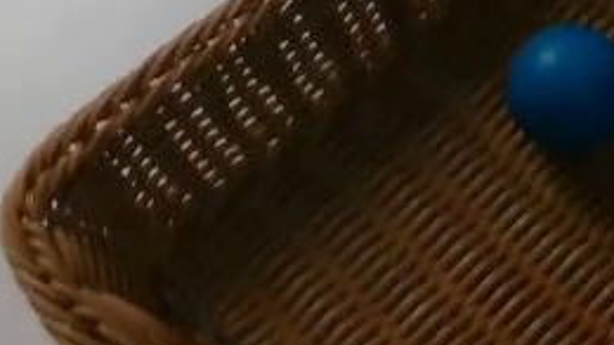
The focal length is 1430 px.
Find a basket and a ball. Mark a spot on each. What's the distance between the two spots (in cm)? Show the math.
Basket: at (301, 239), depth ≈ 49.2 cm
Ball: at (567, 74), depth ≈ 48.4 cm
Gap across the image ≈ 10.7 cm
Depth gap = 49.2 − 48.4 = 0.8 cm
Straight-line distance = √(gap across the image² + depth gap²) = √(10.7² + 0.8²) = 10.7 cm
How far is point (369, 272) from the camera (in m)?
0.49
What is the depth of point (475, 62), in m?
0.53
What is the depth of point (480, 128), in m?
0.52
